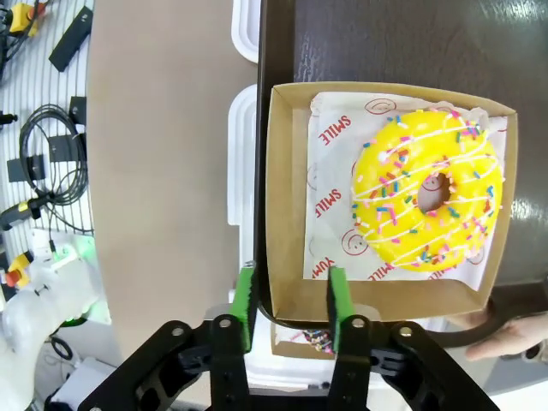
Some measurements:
(1) Has the surface at (71, 113) got more than 110 cm of space between it and the camera? Yes or no?
Solution: No
(2) Has the surface at (49, 389) got more than 400 cm of space between it and the camera? Yes or no?
Solution: No
(3) Has the surface at (205, 217) got more than 30 cm of space between it and the camera? Yes or no?
Solution: Yes
(4) Has the surface at (145, 148) got more than 20 cm of space between it and the camera? Yes or no?
Solution: Yes
(5) Has the surface at (227, 291) got more than 100 cm of space between it and the camera? Yes or no?
Solution: No
(6) Has the surface at (235, 81) got more than 18 cm of space between it and the camera? Yes or no?
Solution: Yes
